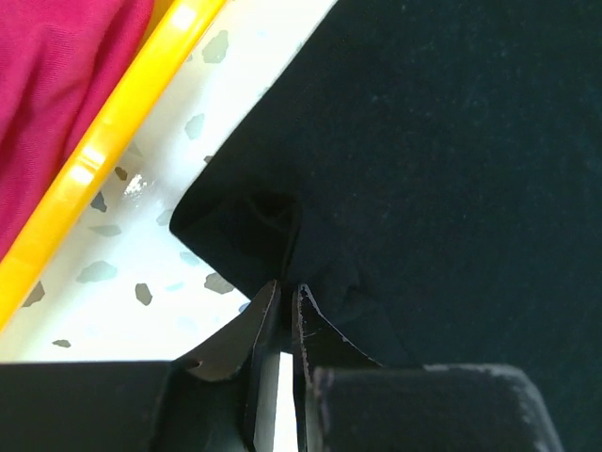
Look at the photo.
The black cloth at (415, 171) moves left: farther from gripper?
no
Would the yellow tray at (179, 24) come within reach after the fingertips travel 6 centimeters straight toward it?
no
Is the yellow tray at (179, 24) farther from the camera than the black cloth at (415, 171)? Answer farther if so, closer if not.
closer
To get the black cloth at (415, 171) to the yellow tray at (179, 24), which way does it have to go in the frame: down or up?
up
